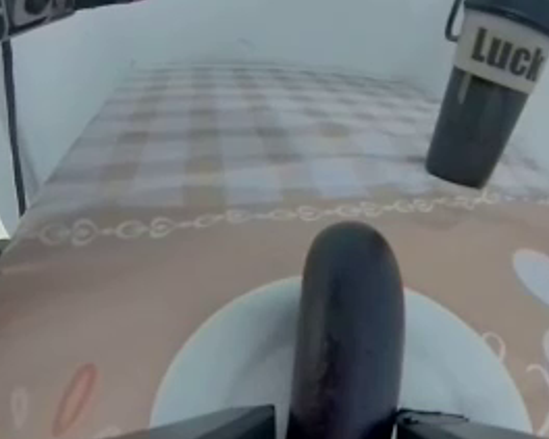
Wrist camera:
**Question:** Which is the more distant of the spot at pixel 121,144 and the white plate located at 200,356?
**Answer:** the spot at pixel 121,144

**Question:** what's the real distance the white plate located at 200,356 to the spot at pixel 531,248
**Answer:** 26.6 centimetres

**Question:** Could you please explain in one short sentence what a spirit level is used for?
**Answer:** A spirit level is used to check whether a surface is perfectly horizontal or vertical.

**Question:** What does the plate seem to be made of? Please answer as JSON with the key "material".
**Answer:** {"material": "ceramic"}

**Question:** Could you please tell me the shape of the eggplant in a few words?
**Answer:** Long with a rounded end

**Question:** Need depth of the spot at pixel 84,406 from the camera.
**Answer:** 11.7 centimetres

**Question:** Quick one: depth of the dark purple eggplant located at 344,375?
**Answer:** 8.6 centimetres

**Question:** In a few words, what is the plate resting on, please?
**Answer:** On a patterned tablecloth

